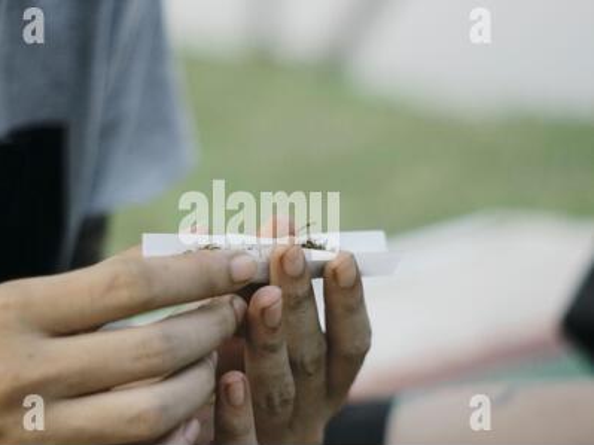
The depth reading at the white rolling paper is 584 mm.
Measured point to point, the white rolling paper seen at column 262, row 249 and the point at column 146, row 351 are 72 mm apart.
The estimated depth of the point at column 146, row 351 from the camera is 540 mm.
